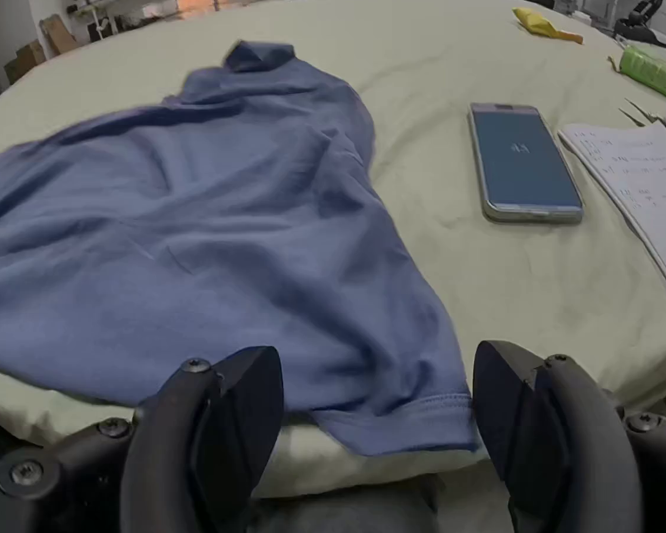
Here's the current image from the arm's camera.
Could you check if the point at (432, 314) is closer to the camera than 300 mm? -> Yes
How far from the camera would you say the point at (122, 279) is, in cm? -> About 19 cm
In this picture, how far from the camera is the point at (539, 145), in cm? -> About 23 cm
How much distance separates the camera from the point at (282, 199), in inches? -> About 8 in
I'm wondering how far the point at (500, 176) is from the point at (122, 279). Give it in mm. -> About 262 mm
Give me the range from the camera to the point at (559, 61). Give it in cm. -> About 36 cm
